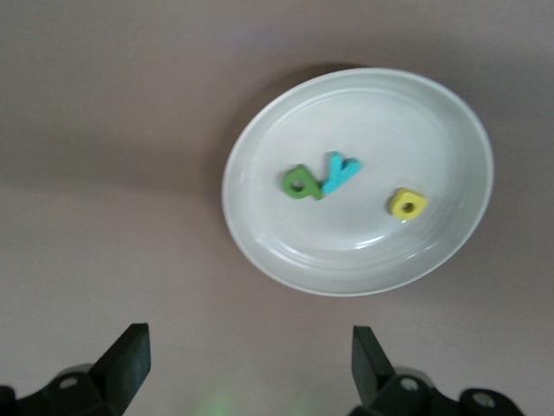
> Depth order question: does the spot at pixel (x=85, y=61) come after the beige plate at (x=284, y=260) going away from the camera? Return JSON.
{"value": false}
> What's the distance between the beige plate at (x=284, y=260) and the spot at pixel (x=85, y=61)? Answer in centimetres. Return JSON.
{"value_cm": 21.6}
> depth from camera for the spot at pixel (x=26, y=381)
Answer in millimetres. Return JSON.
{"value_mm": 467}
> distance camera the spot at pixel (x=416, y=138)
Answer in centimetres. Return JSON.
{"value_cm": 25.1}
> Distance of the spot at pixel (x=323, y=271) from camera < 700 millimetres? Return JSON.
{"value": true}
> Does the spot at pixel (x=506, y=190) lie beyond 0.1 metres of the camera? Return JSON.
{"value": true}
